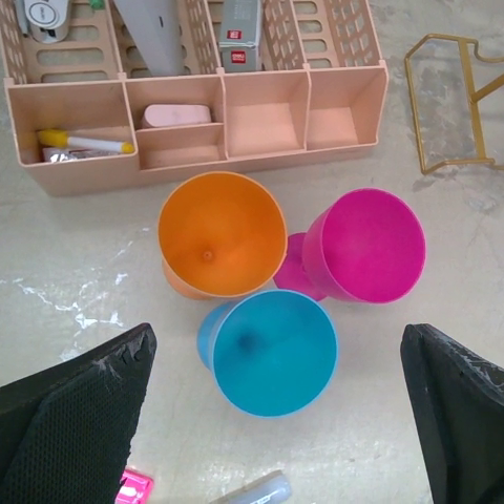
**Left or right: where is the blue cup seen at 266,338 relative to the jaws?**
left

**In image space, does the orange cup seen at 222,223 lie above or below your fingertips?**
above

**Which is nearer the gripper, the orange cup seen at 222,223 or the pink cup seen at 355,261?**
orange cup

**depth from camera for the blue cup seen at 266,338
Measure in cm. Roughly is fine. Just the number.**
38

